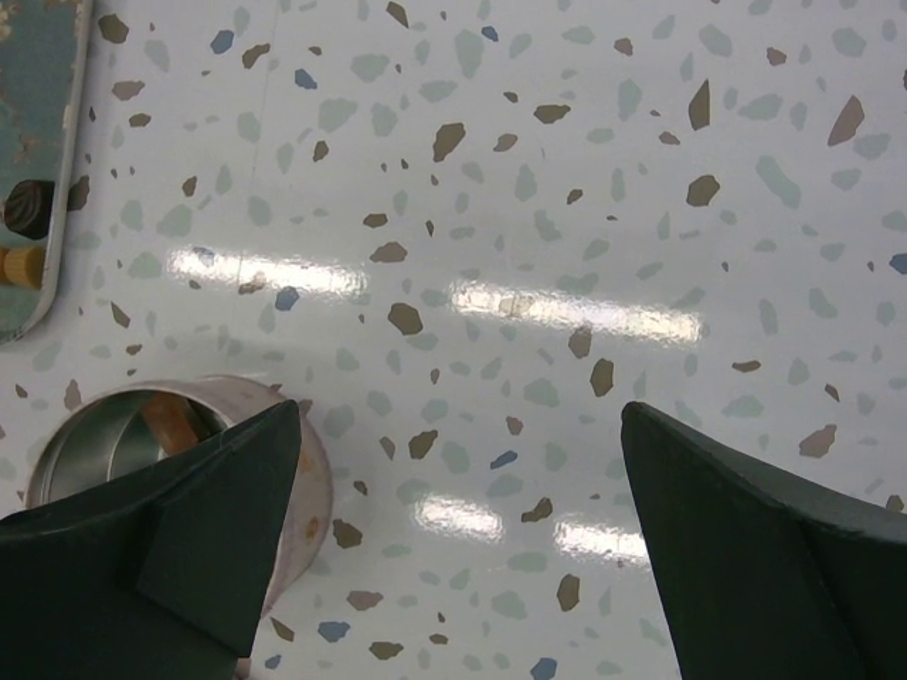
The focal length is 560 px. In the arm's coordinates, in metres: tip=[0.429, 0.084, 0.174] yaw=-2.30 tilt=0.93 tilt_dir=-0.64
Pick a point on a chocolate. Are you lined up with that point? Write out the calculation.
Chocolate: pixel (26, 213)
Where the gripper would land if lowered vertically: (497, 396)
Error right in the picture: about -0.271 m
Error up in the picture: about 0.104 m
Picture right, in the arm's axes = (cos(yaw), sin(yaw)) = (cos(-2.30), sin(-2.30)) = (-0.666, -0.746)
Picture up, in the arm's axes = (-sin(yaw), cos(yaw)) = (0.746, -0.666)
Move = error right * picture right + error up * picture up = -0.271 * (-0.666, -0.746) + 0.104 * (0.746, -0.666) = (0.258, 0.133) m
Goal = tip + move = (0.429, 0.084) + (0.258, 0.133) = (0.687, 0.217) m
Length of the move = sqrt(0.258^2 + 0.133^2) = 0.290 m
Lined up (within 0.02 m)? 0.290 >= 0.02, so no
